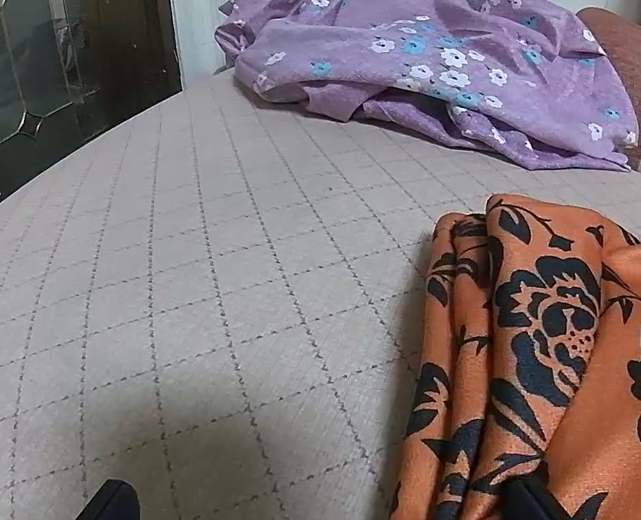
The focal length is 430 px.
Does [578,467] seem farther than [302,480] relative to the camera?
No

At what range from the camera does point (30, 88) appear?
2.031 ft

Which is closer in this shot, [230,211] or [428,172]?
[230,211]

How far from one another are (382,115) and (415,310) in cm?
25.5

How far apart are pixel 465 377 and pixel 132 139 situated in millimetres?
423

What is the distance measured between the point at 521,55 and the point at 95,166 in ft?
1.459

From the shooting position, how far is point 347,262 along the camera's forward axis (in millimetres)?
229

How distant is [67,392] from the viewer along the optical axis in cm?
15.6

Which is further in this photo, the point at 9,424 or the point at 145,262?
the point at 145,262

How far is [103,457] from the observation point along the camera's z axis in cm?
13.2

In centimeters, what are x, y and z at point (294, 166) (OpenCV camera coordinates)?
(-2.0, -7.5, 33.3)

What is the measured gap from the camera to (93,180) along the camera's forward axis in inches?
13.48

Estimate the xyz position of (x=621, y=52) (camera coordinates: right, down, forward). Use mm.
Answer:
(397, -315, 429)

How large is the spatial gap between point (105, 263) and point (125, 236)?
30 mm

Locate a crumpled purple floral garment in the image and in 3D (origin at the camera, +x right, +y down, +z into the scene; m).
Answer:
(426,54), at (0.096, -0.199, 0.365)

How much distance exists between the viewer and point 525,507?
8.1cm

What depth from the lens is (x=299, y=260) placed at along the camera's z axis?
23.0 cm

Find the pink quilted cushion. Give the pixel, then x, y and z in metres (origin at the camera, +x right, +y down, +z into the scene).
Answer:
(180,297), at (-0.070, 0.017, 0.206)

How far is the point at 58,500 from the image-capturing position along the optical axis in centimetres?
11.5
